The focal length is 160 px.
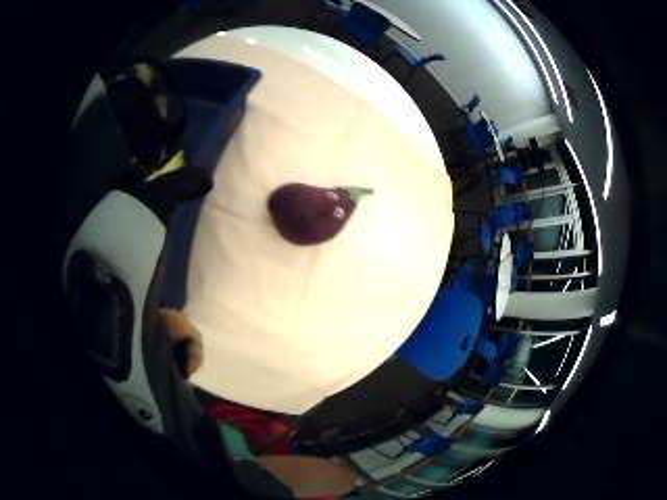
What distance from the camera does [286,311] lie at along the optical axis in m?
0.24

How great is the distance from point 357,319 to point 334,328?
0.06m

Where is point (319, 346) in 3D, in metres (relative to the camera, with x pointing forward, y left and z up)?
(0.270, 0.036, -0.208)

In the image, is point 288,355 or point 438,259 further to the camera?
point 438,259

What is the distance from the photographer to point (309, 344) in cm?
25.8

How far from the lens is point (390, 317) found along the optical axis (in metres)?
0.36

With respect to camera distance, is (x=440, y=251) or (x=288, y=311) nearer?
(x=288, y=311)

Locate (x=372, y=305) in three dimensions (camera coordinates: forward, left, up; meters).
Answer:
(0.334, -0.075, -0.145)

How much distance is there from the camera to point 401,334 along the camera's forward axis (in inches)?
15.29

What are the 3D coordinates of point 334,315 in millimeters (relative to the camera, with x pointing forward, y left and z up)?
(288, 8, -146)

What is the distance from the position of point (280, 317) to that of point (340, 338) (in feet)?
0.46

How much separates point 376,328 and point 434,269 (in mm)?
276

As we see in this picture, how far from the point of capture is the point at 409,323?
0.41m

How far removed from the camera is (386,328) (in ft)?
1.18

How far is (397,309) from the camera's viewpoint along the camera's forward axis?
375 mm

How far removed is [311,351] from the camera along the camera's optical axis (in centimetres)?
26.0

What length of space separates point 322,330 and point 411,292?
26.8 cm

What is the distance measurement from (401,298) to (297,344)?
27.7cm

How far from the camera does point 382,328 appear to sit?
35.1 centimetres

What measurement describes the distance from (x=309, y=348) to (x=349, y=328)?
3.65 inches
